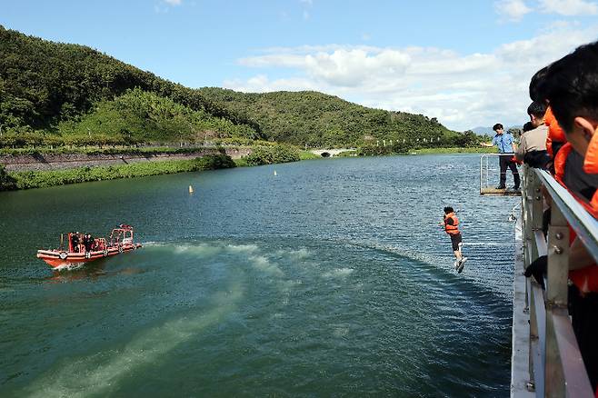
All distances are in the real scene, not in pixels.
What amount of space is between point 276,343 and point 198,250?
13.5 m

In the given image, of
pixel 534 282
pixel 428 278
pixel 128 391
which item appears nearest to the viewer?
pixel 534 282

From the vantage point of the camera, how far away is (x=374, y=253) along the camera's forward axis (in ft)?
80.2

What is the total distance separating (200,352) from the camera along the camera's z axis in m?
14.7

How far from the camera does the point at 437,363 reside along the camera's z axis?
1322cm

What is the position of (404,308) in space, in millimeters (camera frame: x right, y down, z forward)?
(3936, 4071, 17109)

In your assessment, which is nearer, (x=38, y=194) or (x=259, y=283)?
(x=259, y=283)

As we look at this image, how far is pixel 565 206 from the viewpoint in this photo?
2.41 m

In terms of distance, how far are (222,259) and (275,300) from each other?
7.37 metres

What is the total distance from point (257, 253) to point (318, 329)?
10.6 metres

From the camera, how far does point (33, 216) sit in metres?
40.4

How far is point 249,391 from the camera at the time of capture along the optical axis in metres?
12.5

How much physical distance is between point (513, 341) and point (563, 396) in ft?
13.1

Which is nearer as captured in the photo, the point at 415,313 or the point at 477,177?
the point at 415,313

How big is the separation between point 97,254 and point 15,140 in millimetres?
64094

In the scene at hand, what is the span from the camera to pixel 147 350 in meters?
14.9

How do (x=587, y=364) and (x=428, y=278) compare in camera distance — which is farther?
(x=428, y=278)

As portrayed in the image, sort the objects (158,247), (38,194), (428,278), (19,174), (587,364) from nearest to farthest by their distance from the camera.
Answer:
(587,364)
(428,278)
(158,247)
(38,194)
(19,174)

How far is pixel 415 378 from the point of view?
12.5 metres

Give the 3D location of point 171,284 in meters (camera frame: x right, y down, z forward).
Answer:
(-5.90, 3.97, 21.28)

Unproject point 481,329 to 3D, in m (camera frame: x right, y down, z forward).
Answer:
(5.92, 4.24, 14.95)

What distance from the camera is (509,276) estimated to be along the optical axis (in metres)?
19.3

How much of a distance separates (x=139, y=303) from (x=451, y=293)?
12.6 metres
